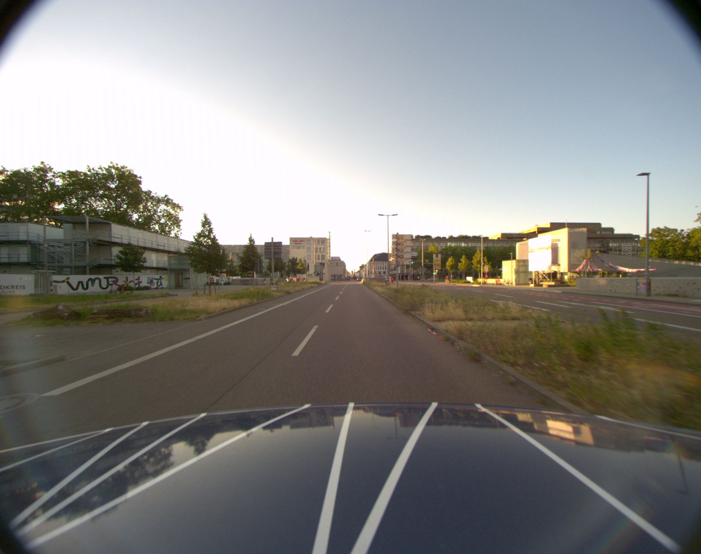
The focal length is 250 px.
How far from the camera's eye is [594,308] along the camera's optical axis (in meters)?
12.0

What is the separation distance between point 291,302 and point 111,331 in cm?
952

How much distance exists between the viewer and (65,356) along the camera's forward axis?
231 inches

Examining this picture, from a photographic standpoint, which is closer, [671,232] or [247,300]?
[247,300]

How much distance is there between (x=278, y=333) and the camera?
24.8 feet

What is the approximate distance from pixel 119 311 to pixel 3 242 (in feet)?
144

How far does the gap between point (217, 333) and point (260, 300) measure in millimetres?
8830

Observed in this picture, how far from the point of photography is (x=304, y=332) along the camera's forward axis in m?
7.66

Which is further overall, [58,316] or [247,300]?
[247,300]

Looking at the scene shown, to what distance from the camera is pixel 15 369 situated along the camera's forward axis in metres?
5.11

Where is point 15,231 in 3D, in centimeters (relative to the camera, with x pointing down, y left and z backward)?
(-650, 4495, -3293)

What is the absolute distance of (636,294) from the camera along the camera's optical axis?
17.8 meters

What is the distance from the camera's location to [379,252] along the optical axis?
22758mm

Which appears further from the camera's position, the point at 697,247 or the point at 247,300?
the point at 697,247

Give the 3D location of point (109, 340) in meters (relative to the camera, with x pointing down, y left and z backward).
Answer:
(1.78, 7.12, -7.24)

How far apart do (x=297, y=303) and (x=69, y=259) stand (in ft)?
120

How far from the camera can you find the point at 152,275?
36.0 m

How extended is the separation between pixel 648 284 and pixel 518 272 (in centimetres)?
2325

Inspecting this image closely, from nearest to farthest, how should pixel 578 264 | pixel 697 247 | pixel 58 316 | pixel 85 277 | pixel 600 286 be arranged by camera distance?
pixel 58 316
pixel 600 286
pixel 85 277
pixel 578 264
pixel 697 247

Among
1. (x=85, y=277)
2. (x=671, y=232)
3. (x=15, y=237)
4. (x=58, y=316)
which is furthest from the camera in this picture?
(x=671, y=232)

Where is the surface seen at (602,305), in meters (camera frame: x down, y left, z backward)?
(1.39, -13.33, -13.08)

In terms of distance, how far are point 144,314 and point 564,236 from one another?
267 ft

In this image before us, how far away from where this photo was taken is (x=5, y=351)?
6.21 m
